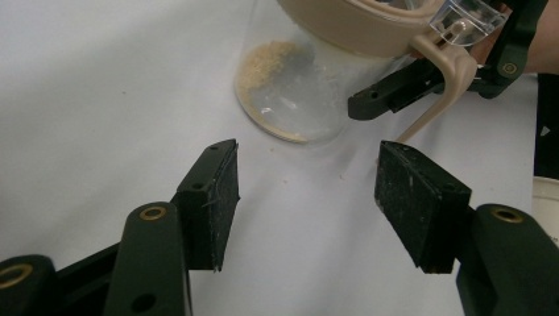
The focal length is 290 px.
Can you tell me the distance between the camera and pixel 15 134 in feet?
0.433

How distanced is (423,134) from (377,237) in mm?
97

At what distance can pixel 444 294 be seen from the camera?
0.164 m

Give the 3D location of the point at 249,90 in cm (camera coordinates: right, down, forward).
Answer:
(-1.9, -4.4, 18.5)

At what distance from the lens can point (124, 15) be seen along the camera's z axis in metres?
0.181

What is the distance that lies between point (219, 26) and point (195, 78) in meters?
0.051

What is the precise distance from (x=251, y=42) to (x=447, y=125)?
0.168m

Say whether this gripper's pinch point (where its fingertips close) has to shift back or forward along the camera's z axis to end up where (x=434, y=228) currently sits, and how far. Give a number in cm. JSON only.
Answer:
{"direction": "back", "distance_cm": 4.2}

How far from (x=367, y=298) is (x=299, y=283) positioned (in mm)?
38

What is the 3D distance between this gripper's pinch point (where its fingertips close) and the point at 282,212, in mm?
52

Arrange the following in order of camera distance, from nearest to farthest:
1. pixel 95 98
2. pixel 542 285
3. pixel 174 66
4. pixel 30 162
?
pixel 542 285, pixel 30 162, pixel 95 98, pixel 174 66

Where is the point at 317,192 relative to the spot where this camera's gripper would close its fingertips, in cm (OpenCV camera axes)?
(1.2, 1.8, 5.5)

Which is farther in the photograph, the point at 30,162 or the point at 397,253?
the point at 397,253

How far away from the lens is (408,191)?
81mm

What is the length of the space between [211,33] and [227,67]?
31 millimetres

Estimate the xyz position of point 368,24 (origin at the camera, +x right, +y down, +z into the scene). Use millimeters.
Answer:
(32, -49, 104)

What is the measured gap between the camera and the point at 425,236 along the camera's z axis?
0.072 meters

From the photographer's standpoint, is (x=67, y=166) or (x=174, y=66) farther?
(x=174, y=66)

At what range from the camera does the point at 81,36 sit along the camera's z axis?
165 mm

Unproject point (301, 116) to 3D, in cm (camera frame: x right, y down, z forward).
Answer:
(1.4, -2.7, 18.8)

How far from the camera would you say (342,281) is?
14.9cm

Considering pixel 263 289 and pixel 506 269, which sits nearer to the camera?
pixel 506 269

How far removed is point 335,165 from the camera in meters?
0.180

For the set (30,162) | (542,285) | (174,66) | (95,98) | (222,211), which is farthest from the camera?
(174,66)

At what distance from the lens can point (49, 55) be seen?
154mm

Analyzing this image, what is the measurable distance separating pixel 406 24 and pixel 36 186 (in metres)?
0.166

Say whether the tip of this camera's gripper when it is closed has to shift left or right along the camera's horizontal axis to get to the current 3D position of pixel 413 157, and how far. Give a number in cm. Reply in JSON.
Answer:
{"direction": "right", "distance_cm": 3.1}
